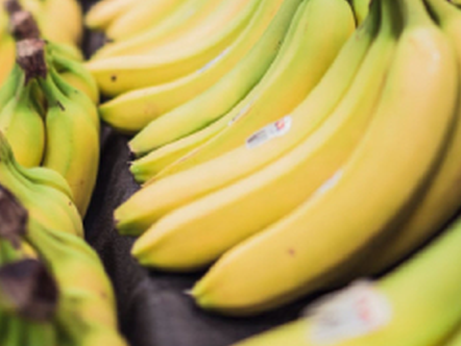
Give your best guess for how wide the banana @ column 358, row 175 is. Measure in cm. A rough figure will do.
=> 3cm.
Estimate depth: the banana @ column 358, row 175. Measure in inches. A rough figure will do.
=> 26in.
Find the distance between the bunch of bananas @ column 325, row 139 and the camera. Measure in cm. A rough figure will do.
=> 72cm.
